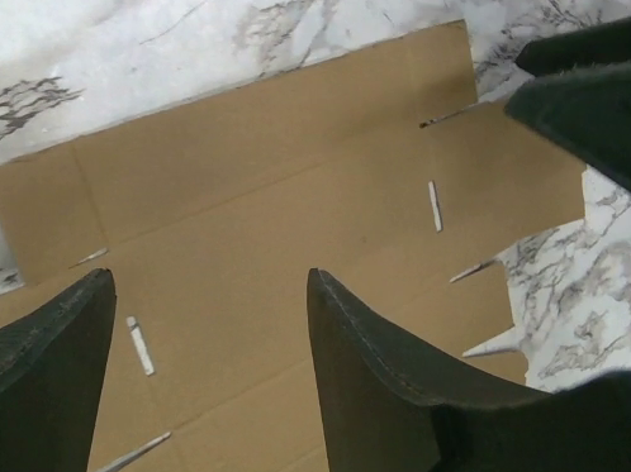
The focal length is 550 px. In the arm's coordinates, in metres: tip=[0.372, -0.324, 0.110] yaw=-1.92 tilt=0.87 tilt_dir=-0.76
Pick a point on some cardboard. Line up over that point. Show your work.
Cardboard: at (259, 185)
Going straight down, the gripper lands at: (122, 237)
Error right in the image ≈ 0.064 m
Error up in the image ≈ 0.021 m
Image right, in the arm's axes = (cos(yaw), sin(yaw)) = (cos(-1.92), sin(-1.92)) = (-0.342, -0.940)
Image up, in the arm's axes = (-sin(yaw), cos(yaw)) = (0.940, -0.342)
Move = error right · image right + error up · image up = 0.064 · (-0.342, -0.940) + 0.021 · (0.940, -0.342) = (-0.002, -0.067) m
New position = tip + move = (0.372, -0.324) + (-0.002, -0.067) = (0.370, -0.391) m
Distance to move = √((-0.002)² + (-0.067)²) = 0.067 m
Lined up to begin with (within 0.02 m)? 0.067 ≥ 0.02, so no
